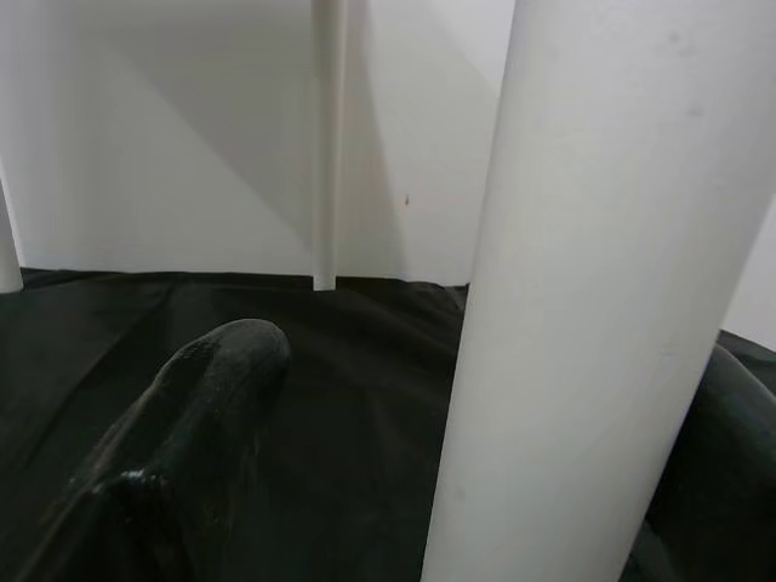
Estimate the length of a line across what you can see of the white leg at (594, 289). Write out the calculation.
True size ≈ 3.2 cm
Edge pixels: (476, 270), (722, 311)
Size in the image = √((722 − 476)² + (311 − 270)²) = 249 px
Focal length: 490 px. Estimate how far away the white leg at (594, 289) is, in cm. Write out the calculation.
Distance from the camera = focal length × true size / size in the image = 490 × 3.2 / 249 = 6.3 cm
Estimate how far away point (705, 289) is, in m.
0.060
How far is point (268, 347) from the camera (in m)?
0.085
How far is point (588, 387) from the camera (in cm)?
6.3
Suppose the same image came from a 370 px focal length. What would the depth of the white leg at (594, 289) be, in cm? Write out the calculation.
Distance from the camera = focal length × true size / size in the image = 370 × 3.2 / 249 = 4.8 cm
